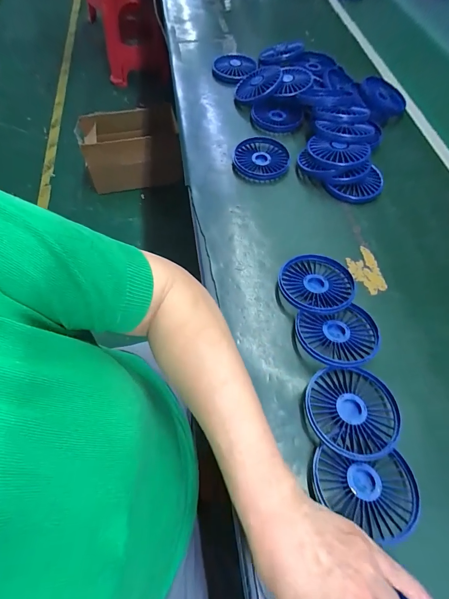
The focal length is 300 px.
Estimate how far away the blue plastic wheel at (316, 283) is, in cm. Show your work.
Edges: (278, 283), (354, 283)
Real size ≈ 9.1 cm
Apparent size = 354 − 278 = 76 px
Distance from the camera = focal length × real size / apparent size = 300 × 9.1 / 76 = 35.9 cm
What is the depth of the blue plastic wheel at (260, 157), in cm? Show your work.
Edges: (232, 159), (289, 159)
Real size ≈ 9.0 cm
Apparent size = 289 − 232 = 57 px
Distance from the camera = focal length × real size / apparent size = 300 × 9.0 / 57 = 47.4 cm
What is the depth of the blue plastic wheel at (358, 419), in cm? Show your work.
Edges: (305, 412), (400, 413)
Real size ≈ 9.3 cm
Apparent size = √((400 − 305)² + (413 − 412)²) = 95 px
Distance from the camera = focal length × real size / apparent size = 300 × 9.3 / 95 = 29.4 cm
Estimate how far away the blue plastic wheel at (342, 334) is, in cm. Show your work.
Edges: (294, 333), (379, 333)
Real size ≈ 9.2 cm
Apparent size = 379 − 294 = 85 px
Distance from the camera = focal length × real size / apparent size = 300 × 9.2 / 85 = 32.5 cm
